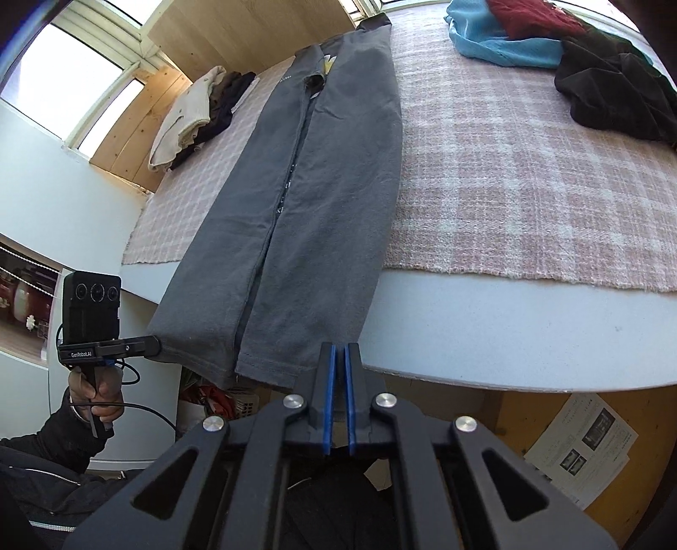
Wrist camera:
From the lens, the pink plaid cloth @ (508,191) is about 145mm away.
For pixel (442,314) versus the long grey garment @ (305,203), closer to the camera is pixel (442,314).
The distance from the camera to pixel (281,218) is 189mm.
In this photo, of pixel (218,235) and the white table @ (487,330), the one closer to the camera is the white table @ (487,330).
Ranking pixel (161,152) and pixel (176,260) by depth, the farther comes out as pixel (161,152).
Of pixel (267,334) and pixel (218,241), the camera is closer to pixel (267,334).
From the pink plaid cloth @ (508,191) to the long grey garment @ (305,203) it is 148mm.
